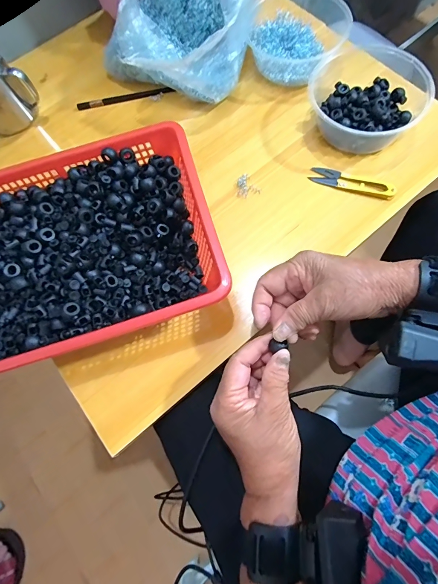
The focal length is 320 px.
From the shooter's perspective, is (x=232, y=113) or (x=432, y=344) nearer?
(x=432, y=344)

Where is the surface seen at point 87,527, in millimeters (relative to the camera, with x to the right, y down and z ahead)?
(-315, 572, 806)

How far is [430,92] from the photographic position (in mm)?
357

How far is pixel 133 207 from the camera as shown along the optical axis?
36.2 centimetres

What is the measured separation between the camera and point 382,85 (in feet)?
1.298

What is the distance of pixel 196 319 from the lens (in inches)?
14.52

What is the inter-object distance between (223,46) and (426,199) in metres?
0.354

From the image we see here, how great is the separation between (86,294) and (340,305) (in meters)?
0.242

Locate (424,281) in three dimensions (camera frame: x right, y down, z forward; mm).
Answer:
(164, -8, 241)

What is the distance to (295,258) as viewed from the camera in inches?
11.18

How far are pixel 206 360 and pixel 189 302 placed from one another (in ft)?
0.303

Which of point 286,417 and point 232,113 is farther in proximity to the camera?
point 232,113

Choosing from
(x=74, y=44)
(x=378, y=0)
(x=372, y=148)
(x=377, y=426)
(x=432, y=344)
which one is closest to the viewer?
(x=432, y=344)

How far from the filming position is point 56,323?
0.321 metres

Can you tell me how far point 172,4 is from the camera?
1.520 ft

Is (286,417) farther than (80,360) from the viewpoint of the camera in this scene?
No

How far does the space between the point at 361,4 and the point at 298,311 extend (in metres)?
1.051

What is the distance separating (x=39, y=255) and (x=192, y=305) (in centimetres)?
17.3

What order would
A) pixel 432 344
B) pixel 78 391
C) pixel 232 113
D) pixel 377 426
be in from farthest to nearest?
1. pixel 232 113
2. pixel 78 391
3. pixel 377 426
4. pixel 432 344

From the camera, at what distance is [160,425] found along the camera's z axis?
383 mm

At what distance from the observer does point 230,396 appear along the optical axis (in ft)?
0.905

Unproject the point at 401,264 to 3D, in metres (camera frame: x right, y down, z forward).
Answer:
(0.152, -0.022, 0.254)

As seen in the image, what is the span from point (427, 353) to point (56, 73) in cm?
63.6
